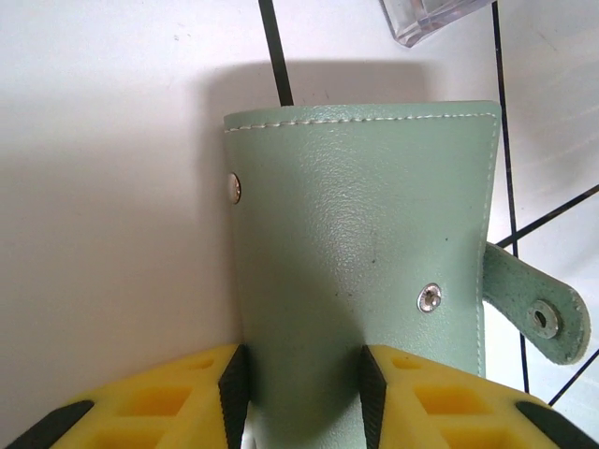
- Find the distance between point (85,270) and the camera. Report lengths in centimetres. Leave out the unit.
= 7.4
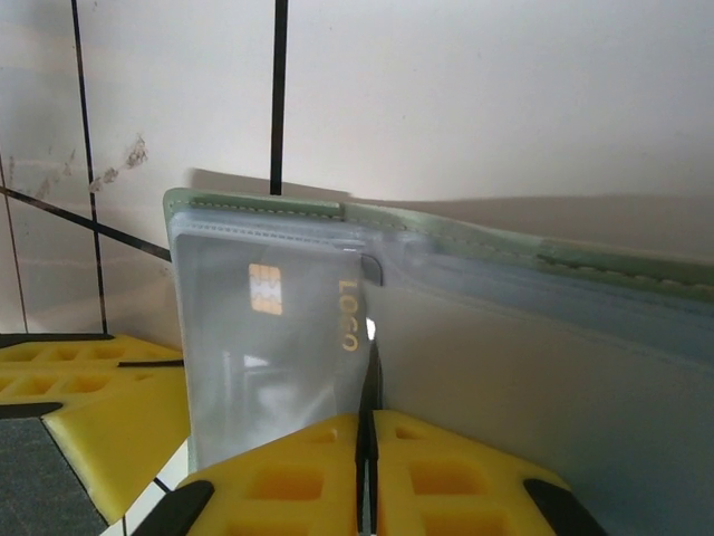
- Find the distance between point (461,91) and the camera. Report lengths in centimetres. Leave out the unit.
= 7.4
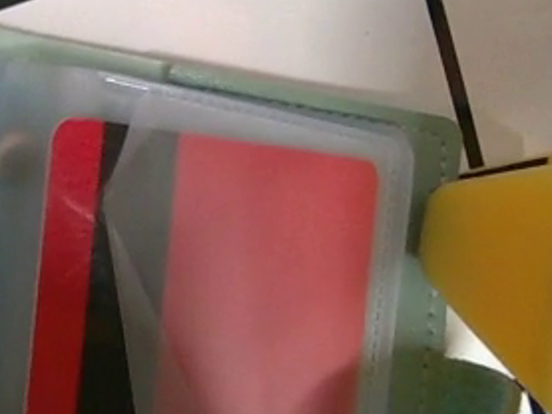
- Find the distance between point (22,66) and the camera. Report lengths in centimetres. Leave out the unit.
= 10.0
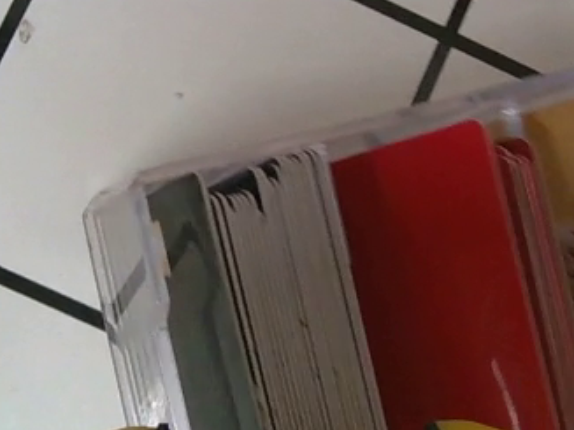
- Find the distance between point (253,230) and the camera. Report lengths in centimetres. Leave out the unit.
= 11.3
